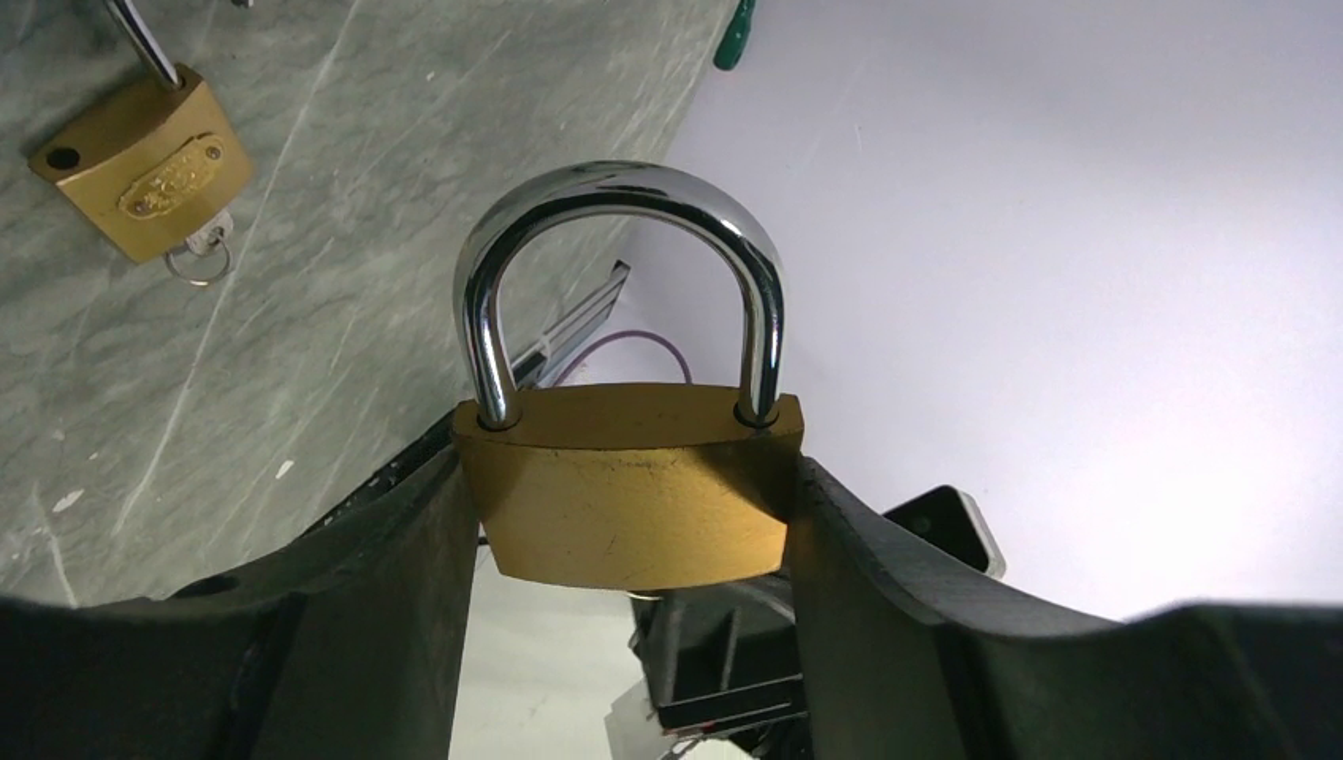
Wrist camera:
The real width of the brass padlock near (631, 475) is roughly 2.1 inches.
